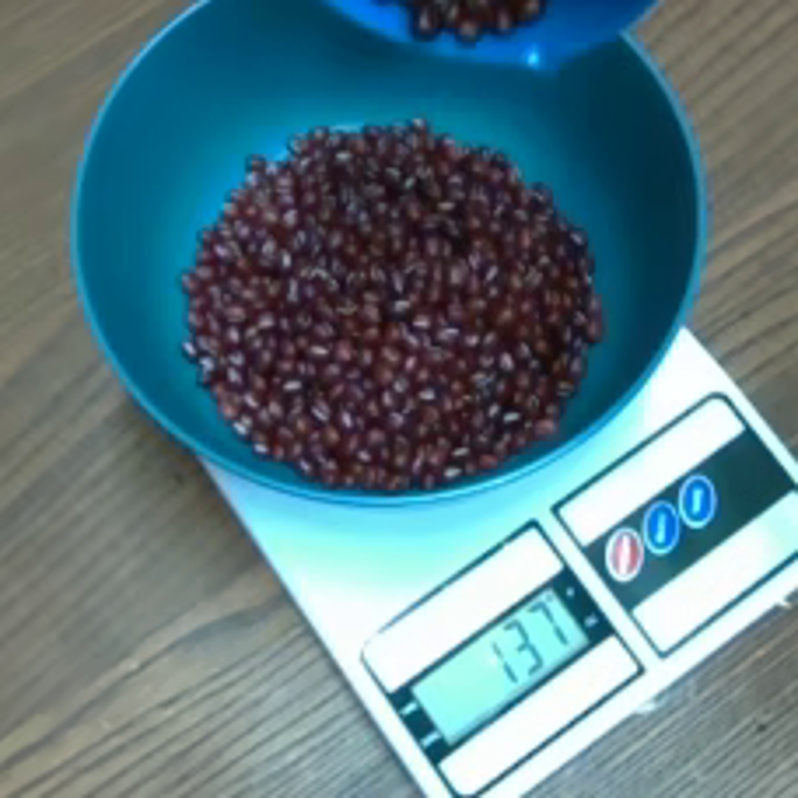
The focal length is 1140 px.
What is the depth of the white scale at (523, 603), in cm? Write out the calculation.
Physical size ~ 15.1 cm
Edges: (332, 656), (729, 381)
Apparent size = sqrt((729 - 332)**2 + (656 - 381)**2) = 483 px
Distance = focal length * physical size / apparent size = 1140 * 15.1 / 483 = 35.6 cm
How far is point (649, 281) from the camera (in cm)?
32.4
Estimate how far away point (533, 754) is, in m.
0.331
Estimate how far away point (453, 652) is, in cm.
34.0
